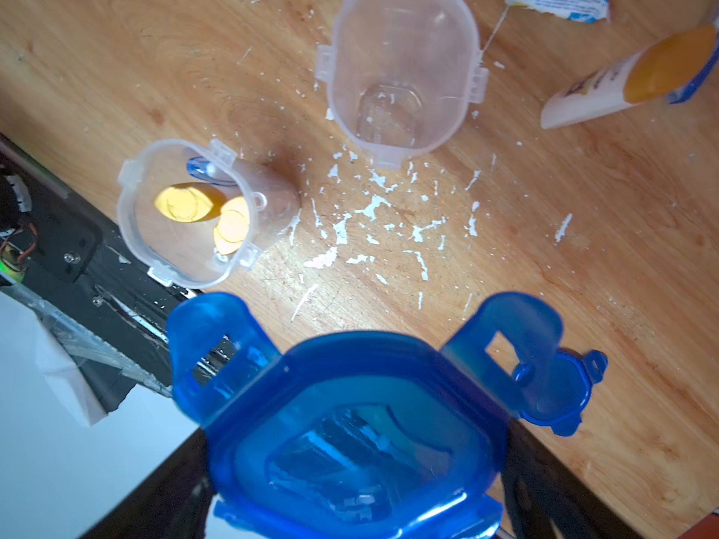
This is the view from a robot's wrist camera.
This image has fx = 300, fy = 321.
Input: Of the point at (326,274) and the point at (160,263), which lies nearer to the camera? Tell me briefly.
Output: The nearer one is the point at (160,263).
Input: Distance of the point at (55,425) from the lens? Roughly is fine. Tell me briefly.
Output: 0.39 m from the camera.
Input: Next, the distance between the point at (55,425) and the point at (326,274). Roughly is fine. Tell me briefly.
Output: Around 0.40 m, point to point.
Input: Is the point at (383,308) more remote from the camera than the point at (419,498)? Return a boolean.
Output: true
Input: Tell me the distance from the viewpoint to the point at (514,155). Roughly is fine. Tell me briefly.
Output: That's 0.29 m.
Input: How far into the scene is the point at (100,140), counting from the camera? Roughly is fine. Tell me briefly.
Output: 0.30 m from the camera.
